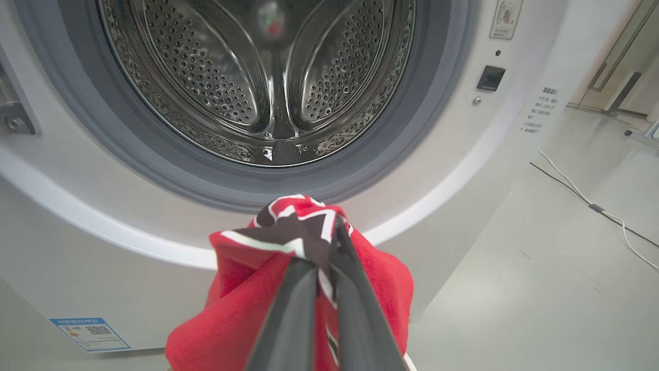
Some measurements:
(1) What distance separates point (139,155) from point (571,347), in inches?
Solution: around 33.6 inches
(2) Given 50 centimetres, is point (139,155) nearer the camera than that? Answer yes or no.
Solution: yes
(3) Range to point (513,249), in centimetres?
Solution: around 71.7 centimetres
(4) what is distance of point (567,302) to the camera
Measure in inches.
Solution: around 24.2 inches
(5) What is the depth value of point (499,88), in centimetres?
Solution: around 23.0 centimetres
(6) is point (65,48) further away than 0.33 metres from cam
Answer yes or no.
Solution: no
